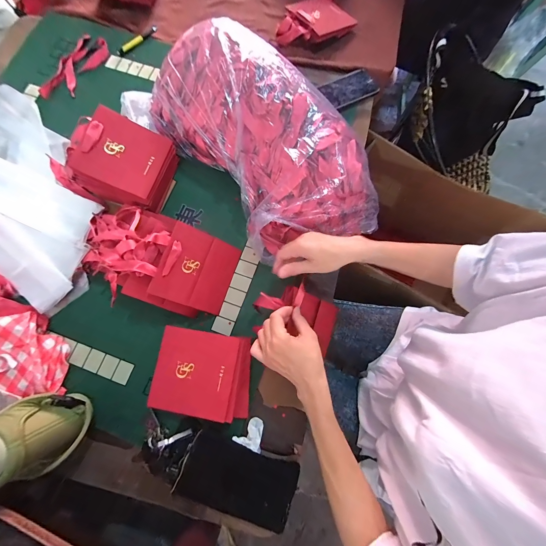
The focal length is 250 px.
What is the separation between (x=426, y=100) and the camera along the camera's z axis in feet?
1.984

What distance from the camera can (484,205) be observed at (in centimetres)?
68.5

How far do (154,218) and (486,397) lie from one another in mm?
536

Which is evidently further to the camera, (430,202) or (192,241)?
(430,202)

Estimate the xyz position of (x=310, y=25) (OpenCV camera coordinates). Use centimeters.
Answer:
(9.2, -60.9, 62.7)

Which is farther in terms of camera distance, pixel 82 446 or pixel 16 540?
pixel 82 446

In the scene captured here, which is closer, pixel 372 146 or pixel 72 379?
pixel 72 379

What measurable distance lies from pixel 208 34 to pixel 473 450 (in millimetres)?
708

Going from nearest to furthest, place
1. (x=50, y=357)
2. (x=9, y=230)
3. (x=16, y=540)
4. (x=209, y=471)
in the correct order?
(x=16, y=540)
(x=209, y=471)
(x=50, y=357)
(x=9, y=230)

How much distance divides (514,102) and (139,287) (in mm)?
1010

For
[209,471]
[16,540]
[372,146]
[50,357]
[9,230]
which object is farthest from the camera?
[372,146]

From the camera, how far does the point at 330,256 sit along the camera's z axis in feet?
1.306

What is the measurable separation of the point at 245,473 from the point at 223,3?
1.110 m

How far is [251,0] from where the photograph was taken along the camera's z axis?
696 millimetres

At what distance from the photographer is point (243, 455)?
436 millimetres

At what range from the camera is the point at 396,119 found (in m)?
1.134

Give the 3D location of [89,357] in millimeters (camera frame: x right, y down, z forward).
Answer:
(-352, 161, 487)

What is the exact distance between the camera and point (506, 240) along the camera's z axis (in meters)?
0.351

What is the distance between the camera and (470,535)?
0.201m

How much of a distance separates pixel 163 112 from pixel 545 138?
61.41 inches

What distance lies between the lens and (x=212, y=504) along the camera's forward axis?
420 mm

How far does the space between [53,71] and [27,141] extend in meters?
0.209

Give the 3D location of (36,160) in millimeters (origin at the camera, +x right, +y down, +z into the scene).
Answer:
(-528, -250, 569)
